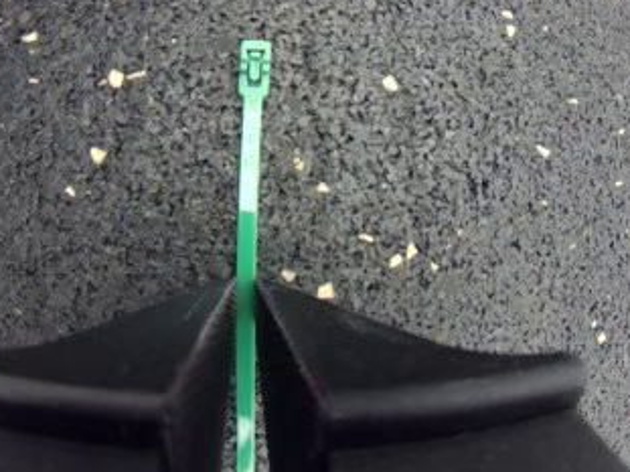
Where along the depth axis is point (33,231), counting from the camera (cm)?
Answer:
10.9
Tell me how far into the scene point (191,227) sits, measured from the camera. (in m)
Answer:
0.115
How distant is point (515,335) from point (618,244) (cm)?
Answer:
5.2
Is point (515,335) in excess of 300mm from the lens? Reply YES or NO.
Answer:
NO
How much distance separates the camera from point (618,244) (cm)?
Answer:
13.7
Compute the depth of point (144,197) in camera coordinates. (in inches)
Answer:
4.5
